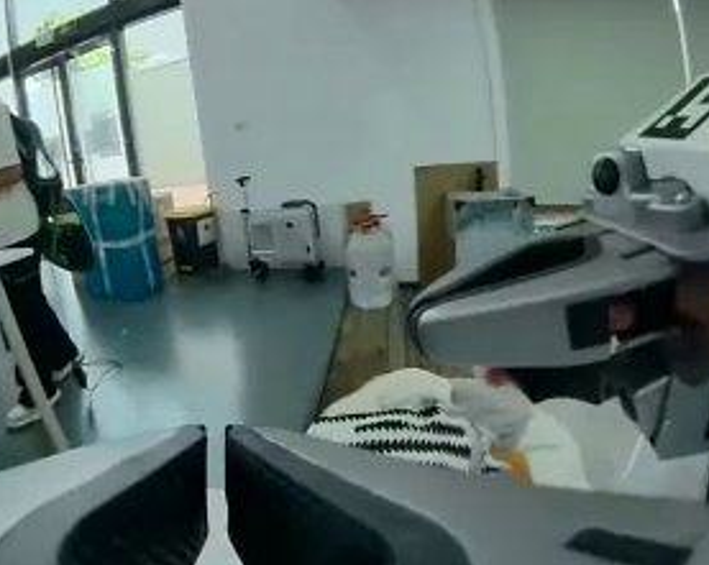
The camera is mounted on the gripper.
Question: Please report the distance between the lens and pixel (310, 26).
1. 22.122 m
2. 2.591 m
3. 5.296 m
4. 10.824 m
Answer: 2

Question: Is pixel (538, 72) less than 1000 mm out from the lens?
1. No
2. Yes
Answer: 1

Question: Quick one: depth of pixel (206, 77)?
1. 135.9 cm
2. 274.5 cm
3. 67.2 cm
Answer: 2

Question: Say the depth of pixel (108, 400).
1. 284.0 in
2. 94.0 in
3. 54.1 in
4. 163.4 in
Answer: 3

